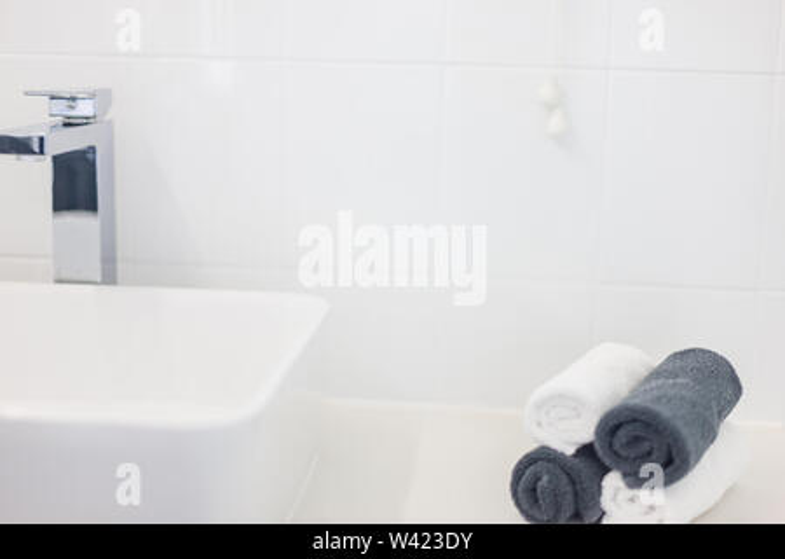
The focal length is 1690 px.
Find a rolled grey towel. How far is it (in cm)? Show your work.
Position in the image: (668, 416)
Endpoints: (611, 467), (730, 364)
Span in the image = √((730 - 611)² + (467 - 364)²) = 157 px
Actual span ≈ 17.4 cm
Depth = focal length · actual span / span in the image = 1690 · 17.4 / 157 = 187.3 cm
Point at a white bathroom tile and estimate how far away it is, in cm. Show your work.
Position in the image: (686, 179)
Endpoints: (672, 283), (698, 75)
Span in the image = √((698 - 672)² + (283 - 75)²) = 210 px
Actual span ≈ 27.3 cm
Depth = focal length · actual span / span in the image = 1690 · 27.3 / 210 = 219.7 cm
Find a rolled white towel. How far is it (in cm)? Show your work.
Position in the image: (681, 491)
Endpoints: (602, 521), (749, 455)
Span in the image = √((749 - 602)² + (521 - 455)²) = 161 px
Actual span ≈ 18.2 cm
Depth = focal length · actual span / span in the image = 1690 · 18.2 / 161 = 191.0 cm
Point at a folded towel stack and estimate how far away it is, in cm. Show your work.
Position in the image: (630, 439)
Endpoints: (513, 476), (737, 402)
Span in the image = √((737 - 513)² + (476 - 402)²) = 236 px
Actual span ≈ 26.5 cm
Depth = focal length · actual span / span in the image = 1690 · 26.5 / 236 = 189.8 cm
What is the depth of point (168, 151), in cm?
227.8
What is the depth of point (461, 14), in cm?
219.2
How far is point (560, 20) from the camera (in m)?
2.177
